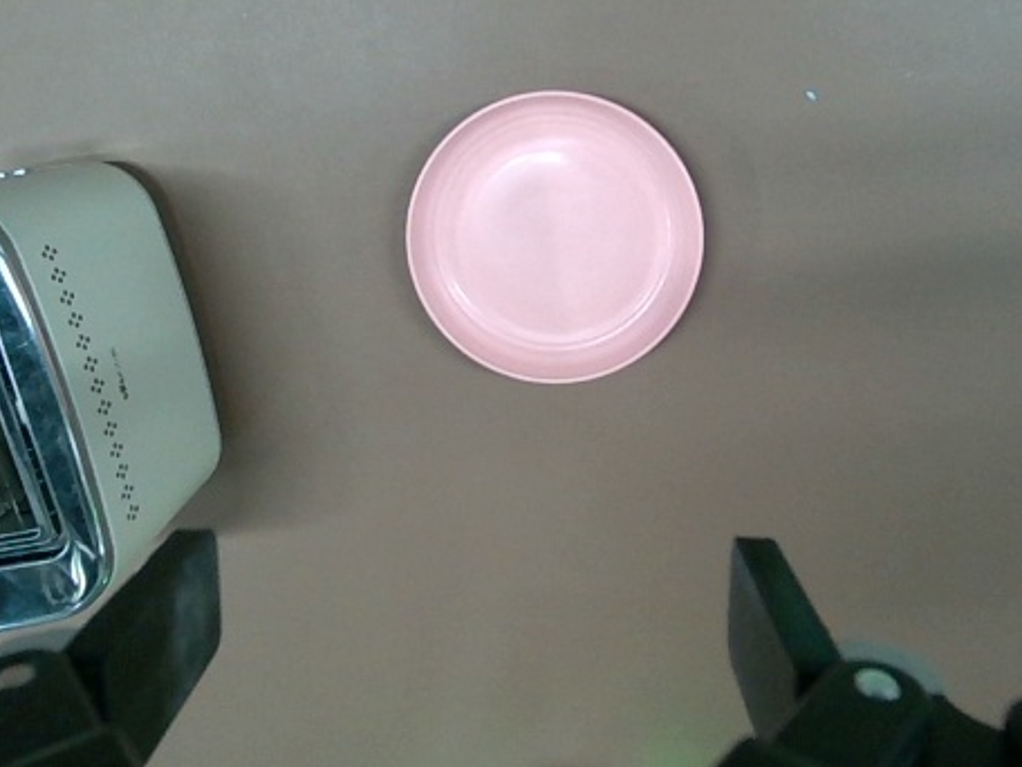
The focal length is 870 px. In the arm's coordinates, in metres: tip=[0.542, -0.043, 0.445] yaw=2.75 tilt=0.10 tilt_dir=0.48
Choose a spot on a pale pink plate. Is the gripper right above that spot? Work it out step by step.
Pale pink plate: at (554, 234)
Going straight down, the gripper lands at: (557, 240)
Gap right in the picture: about -0.002 m
Gap up in the picture: about 0.005 m
Picture right, in the arm's axes = (cos(yaw), sin(yaw)) = (cos(2.75), sin(2.75)) = (-0.924, 0.382)
Picture up, in the arm's axes = (-sin(yaw), cos(yaw)) = (-0.382, -0.924)
Move = gap right * picture right + gap up * picture up = -0.002 * (-0.924, 0.382) + 0.005 * (-0.382, -0.924) = (0.000, -0.005) m
Target = tip + move = (0.542, -0.043) + (0.000, -0.005) = (0.542, -0.048) m
Length of the move = sqrt(0.000^2 + (-0.005)^2) = 0.005 m
Lined up (within 0.02 m)? 0.005 < 0.02, so yes
